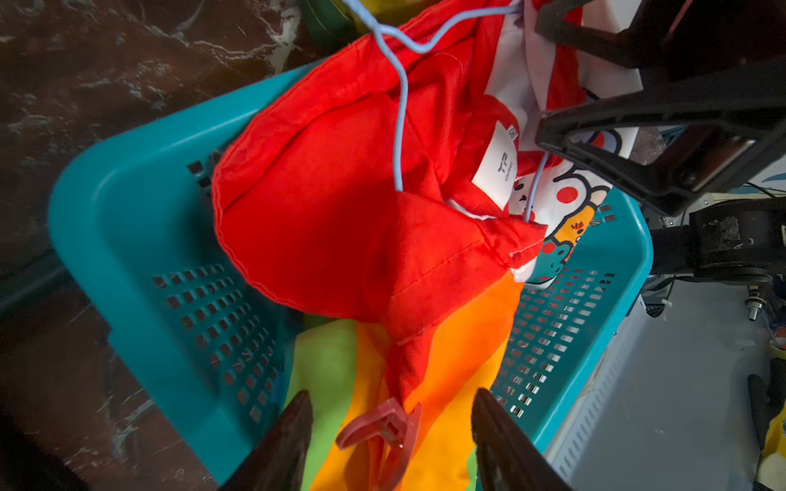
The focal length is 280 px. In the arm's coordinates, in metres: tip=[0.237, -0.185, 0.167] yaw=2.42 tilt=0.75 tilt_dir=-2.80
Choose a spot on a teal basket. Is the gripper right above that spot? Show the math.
Teal basket: pixel (200, 336)
Where the gripper would land: (349, 364)
Offset right in the picture: about -0.069 m
Offset up in the picture: about 0.015 m
Picture right, in the arm's axes = (cos(yaw), sin(yaw)) = (cos(2.42), sin(2.42)) = (-0.751, 0.661)
Picture up, in the arm's axes = (-sin(yaw), cos(yaw)) = (-0.661, -0.751)
Move = offset right * picture right + offset up * picture up = -0.069 * (-0.751, 0.661) + 0.015 * (-0.661, -0.751) = (0.042, -0.057) m
Goal = tip + move = (0.237, -0.185) + (0.042, -0.057) = (0.279, -0.242) m
Distance to move = sqrt(0.042^2 + (-0.057)^2) = 0.071 m
Lined up (within 0.02 m)? 0.071 >= 0.02, so no
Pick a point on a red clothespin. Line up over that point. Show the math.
Red clothespin: pixel (389, 423)
Where the gripper would land: (349, 364)
Offset right in the picture: about 0.010 m
Offset up in the picture: about -0.018 m
Picture right, in the arm's axes = (cos(yaw), sin(yaw)) = (cos(2.42), sin(2.42)) = (-0.751, 0.661)
Picture up, in the arm's axes = (-sin(yaw), cos(yaw)) = (-0.661, -0.751)
Move = offset right * picture right + offset up * picture up = 0.010 * (-0.751, 0.661) + (-0.018) * (-0.661, -0.751) = (0.004, 0.020) m
Goal = tip + move = (0.237, -0.185) + (0.004, 0.020) = (0.241, -0.165) m
Distance to move = sqrt(0.004^2 + 0.020^2) = 0.02040 m
Already lined up (within 0.02 m)? 0.02040 >= 0.02, so no
